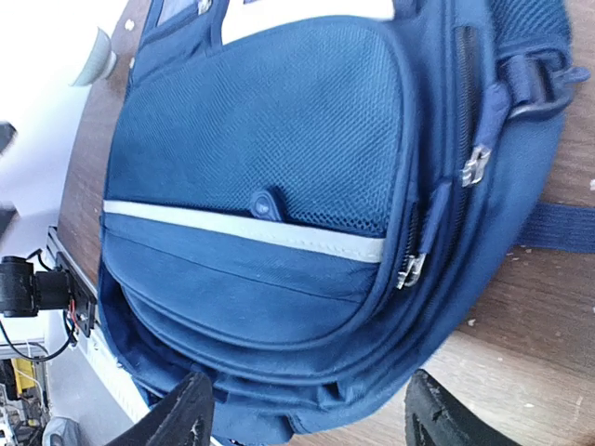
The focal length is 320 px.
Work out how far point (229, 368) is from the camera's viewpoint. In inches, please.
about 6.0 inches

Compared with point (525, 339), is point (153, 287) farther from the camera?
yep

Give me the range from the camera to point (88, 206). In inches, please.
about 15.9 inches

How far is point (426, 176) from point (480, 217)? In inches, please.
about 1.2 inches

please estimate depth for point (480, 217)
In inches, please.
about 4.6 inches

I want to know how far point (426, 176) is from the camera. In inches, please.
about 4.6 inches

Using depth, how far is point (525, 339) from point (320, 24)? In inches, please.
about 7.5 inches

